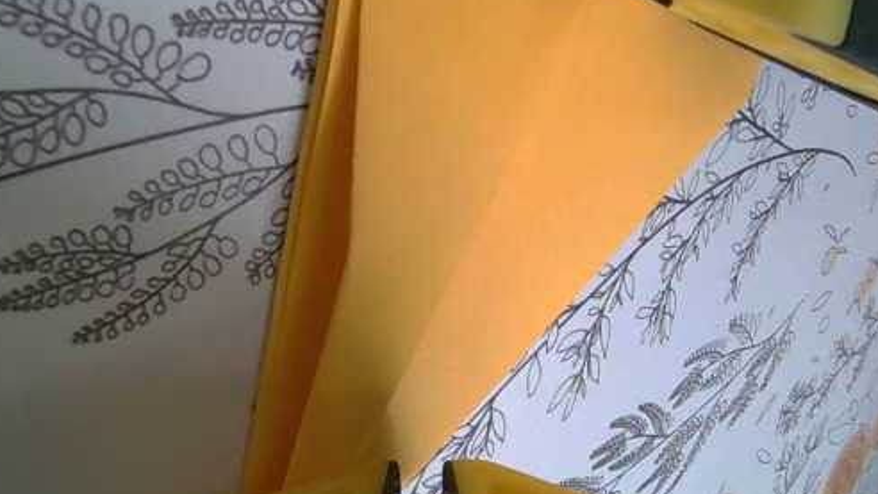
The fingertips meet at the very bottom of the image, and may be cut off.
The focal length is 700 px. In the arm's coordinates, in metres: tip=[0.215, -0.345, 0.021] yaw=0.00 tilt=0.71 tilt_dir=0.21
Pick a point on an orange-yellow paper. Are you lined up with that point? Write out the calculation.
Orange-yellow paper: pixel (521, 100)
Where the gripper would land if lowered straight down: (392, 467)
Offset right in the image ≈ 0.022 m
Offset up in the image ≈ 0.049 m
Image right, in the arm's axes = (cos(yaw), sin(yaw)) = (cos(0.00), sin(0.00)) = (1.000, 0.000)
Image up, in the arm's axes = (-sin(yaw), cos(yaw)) = (0.000, 1.000)
Move = offset right × image right + offset up × image up = 0.022 × (1.000, 0.000) + 0.049 × (0.000, 1.000) = (0.022, 0.049) m
Goal = tip + move = (0.215, -0.345) + (0.022, 0.049) = (0.237, -0.296) m
Length of the move = √(0.022² + 0.049²) = 0.054 m
Lined up (within 0.02 m)? 0.054 ≥ 0.02, so no
